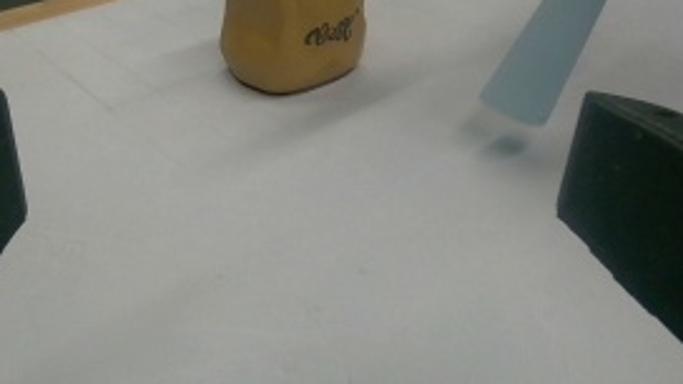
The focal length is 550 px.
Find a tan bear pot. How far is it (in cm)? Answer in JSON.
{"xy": [295, 23], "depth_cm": 27.8}
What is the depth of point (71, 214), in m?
0.223
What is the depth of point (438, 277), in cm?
19.3
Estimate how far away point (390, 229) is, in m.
0.213
